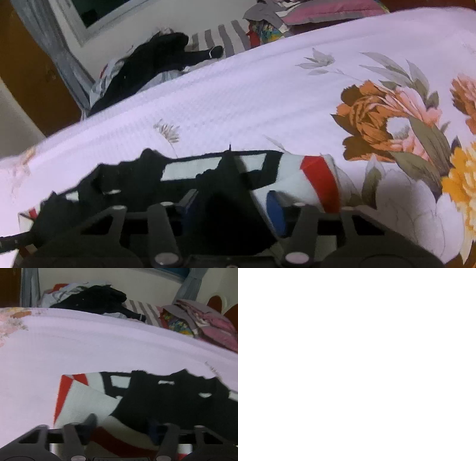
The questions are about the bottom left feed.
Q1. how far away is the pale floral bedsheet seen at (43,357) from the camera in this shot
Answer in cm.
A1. Approximately 22.0 centimetres.

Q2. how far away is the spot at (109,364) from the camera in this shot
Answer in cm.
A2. Approximately 23.8 centimetres.

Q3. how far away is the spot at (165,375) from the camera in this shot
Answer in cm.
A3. Approximately 24.5 centimetres.

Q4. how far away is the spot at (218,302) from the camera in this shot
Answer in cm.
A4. Approximately 131.2 centimetres.

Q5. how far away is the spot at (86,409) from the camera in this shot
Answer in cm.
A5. Approximately 15.1 centimetres.

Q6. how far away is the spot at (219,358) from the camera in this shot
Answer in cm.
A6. Approximately 35.9 centimetres.

